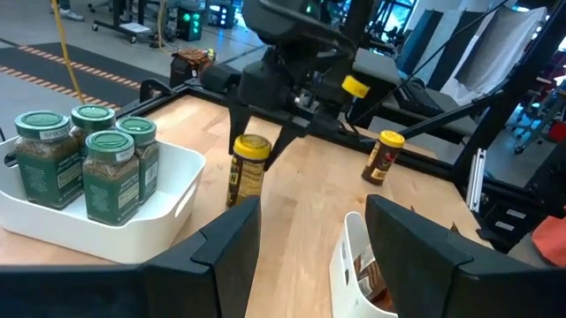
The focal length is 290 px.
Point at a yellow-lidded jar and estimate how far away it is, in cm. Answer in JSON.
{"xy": [252, 146], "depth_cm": 36.2}
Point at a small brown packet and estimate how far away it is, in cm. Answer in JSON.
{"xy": [368, 274], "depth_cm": 30.1}
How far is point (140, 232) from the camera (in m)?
0.270
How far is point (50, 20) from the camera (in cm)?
368.9
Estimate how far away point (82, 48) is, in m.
3.232
